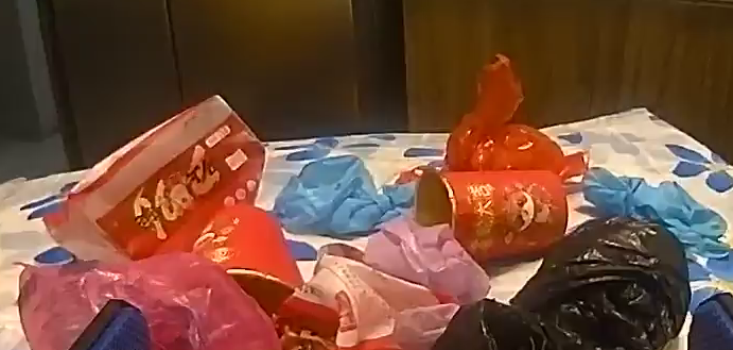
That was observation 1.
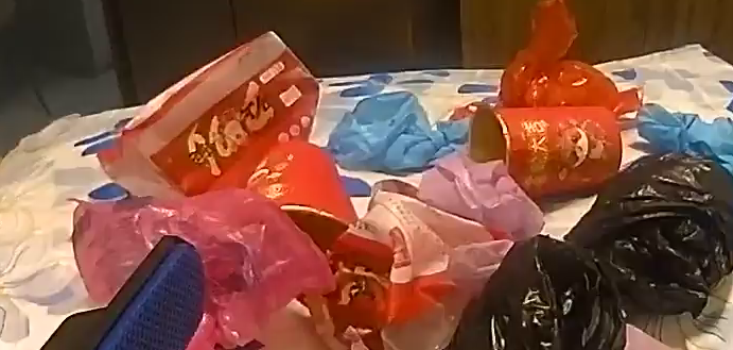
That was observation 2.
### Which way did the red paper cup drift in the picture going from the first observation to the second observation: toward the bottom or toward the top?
toward the top

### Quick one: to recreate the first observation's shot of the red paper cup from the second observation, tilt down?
no

